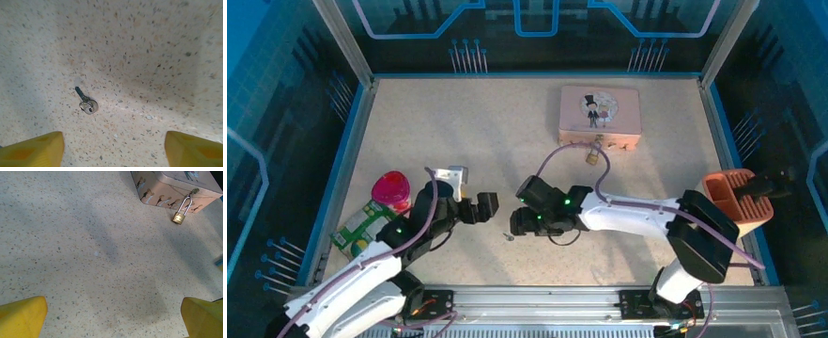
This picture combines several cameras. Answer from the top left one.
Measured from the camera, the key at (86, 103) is 15 cm away.
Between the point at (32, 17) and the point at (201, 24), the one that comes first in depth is the point at (201, 24).
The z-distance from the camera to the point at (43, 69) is 18 cm.
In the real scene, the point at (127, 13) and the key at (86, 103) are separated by 9 cm, point to point.
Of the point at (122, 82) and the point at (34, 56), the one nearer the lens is the point at (122, 82).
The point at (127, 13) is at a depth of 13 cm.
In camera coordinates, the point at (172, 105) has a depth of 13 cm.
